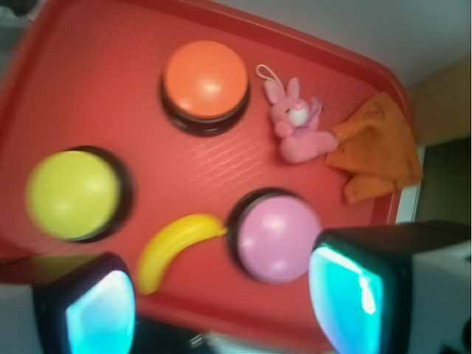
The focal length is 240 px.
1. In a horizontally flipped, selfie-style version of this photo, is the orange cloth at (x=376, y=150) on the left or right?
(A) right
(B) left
(B) left
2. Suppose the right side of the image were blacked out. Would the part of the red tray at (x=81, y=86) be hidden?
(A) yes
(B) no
(B) no
